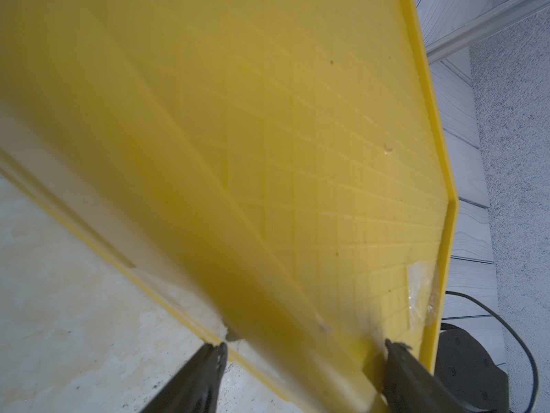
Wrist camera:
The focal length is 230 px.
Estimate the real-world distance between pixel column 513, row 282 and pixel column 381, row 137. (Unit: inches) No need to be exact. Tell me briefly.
They're about 26 inches apart.
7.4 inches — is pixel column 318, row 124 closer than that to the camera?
yes
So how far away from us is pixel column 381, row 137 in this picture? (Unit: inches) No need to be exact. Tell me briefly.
Looks like 4 inches.
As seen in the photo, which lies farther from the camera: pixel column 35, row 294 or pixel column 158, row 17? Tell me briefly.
The farther one is pixel column 35, row 294.
